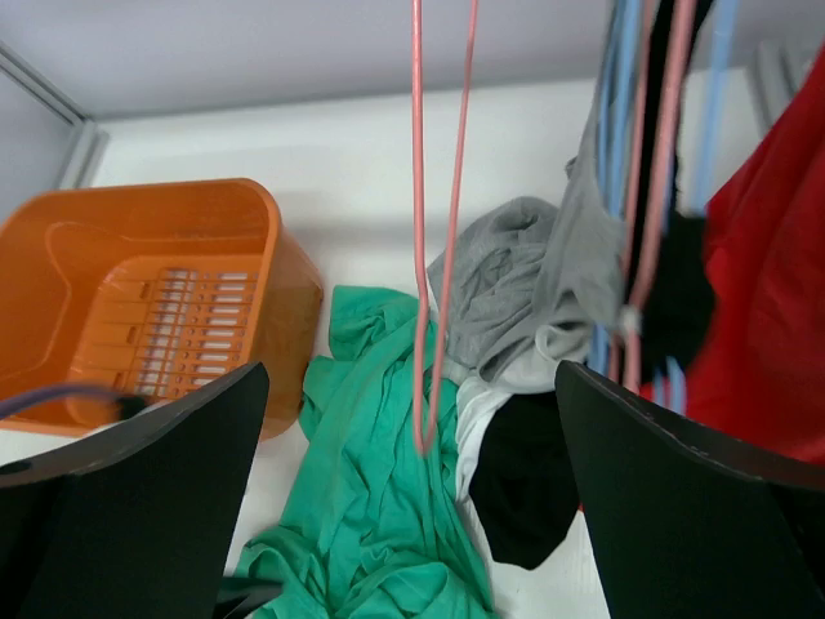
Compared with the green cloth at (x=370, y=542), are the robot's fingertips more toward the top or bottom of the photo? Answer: The robot's fingertips are nearer the top of the photo than the green cloth at (x=370, y=542).
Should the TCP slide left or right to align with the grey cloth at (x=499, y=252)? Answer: Aligning the TCP with the grey cloth at (x=499, y=252) requires a shift to the right.
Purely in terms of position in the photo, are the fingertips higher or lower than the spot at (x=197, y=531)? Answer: The fingertips are higher in the photo.
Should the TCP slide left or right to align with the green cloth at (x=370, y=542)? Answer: Aligning the TCP with the green cloth at (x=370, y=542) requires a shift to the left.
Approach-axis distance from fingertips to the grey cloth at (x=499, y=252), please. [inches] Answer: Counting only the direction the gripper points, the grey cloth at (x=499, y=252) is ahead of the jaw tips by 13 in.
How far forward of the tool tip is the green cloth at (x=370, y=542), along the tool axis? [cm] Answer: Along the gripper's pointing direction, the green cloth at (x=370, y=542) lies ahead of the fingertips by 6 cm.
